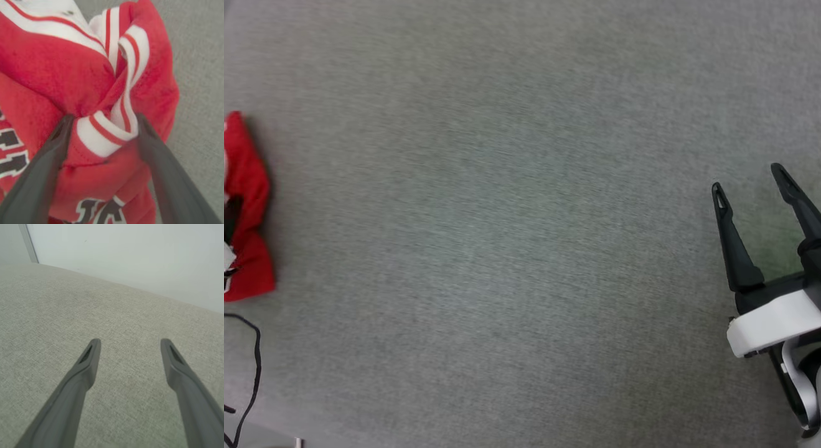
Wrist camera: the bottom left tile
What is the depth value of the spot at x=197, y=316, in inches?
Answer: 9.3 in
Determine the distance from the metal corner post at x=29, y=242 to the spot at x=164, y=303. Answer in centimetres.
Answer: 74.3 cm
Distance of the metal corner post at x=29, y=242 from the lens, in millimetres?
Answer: 715 mm
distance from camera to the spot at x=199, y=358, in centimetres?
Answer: 16.3 cm
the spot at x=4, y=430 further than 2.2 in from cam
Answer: Yep
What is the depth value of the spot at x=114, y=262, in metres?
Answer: 0.513 m
